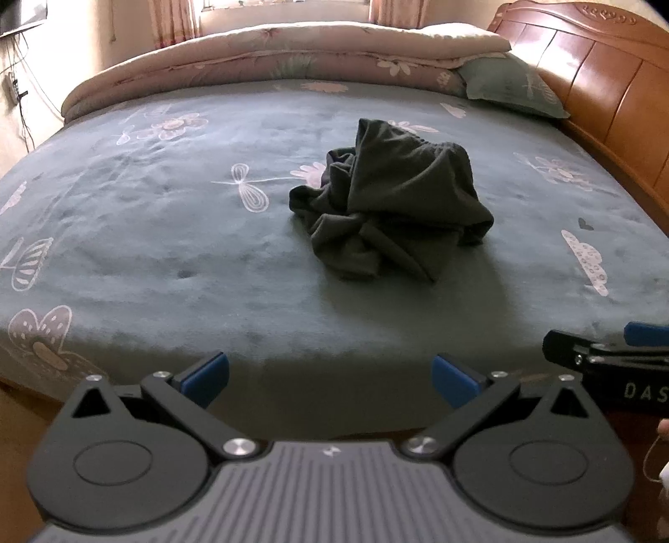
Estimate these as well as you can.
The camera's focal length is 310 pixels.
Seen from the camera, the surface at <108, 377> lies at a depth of twenty-three centimetres.
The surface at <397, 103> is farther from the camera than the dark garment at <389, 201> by forty-six centimetres.
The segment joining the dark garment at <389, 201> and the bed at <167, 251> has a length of twenty-four centimetres.
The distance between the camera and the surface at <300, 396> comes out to twenty-four centimetres.
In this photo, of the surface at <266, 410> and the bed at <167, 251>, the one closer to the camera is the surface at <266, 410>.
